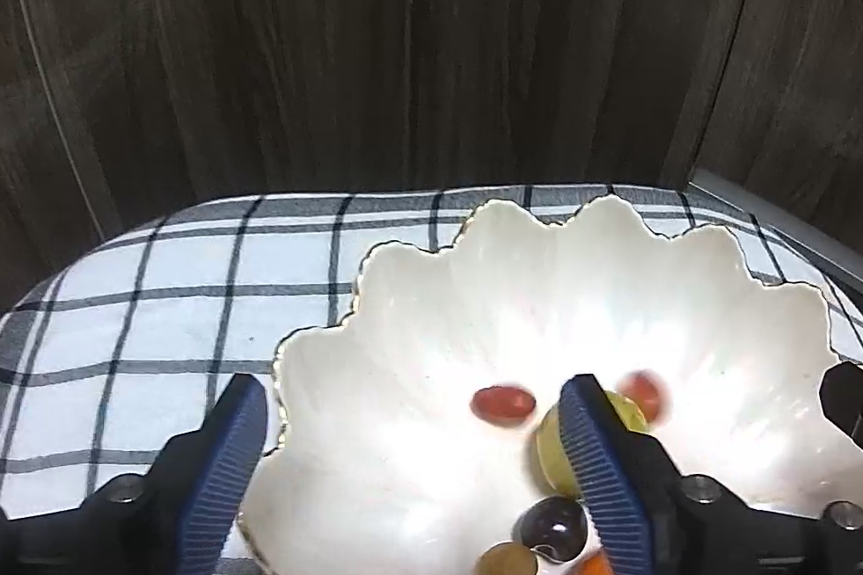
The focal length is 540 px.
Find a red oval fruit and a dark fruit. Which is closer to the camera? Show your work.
Red oval fruit: pixel (504, 401), depth ≈ 23.8 cm
Dark fruit: pixel (552, 528), depth ≈ 18.4 cm
Comparison: 18.4 < 23.8
Answer: dark fruit
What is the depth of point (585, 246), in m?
0.264
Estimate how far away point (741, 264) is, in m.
0.243
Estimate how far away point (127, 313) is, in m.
0.286
